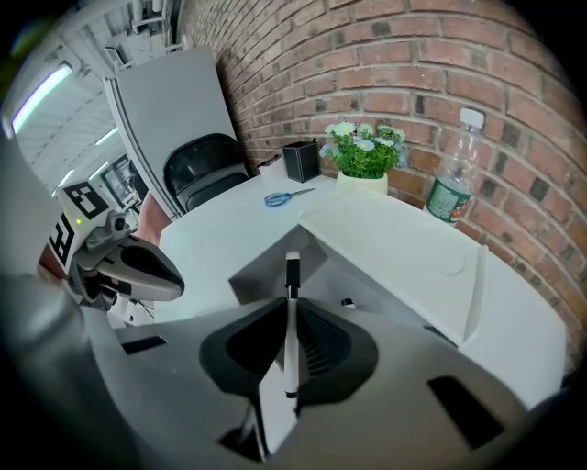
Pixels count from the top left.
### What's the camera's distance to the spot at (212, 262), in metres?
~0.267 m.

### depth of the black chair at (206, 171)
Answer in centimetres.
~61.7 cm.

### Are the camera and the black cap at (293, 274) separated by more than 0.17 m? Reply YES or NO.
NO.

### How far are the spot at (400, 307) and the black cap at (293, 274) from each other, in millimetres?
~144 mm.

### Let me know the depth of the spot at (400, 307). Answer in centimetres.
~13.6 cm.

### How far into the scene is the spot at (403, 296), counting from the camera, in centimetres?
~10.2 cm.

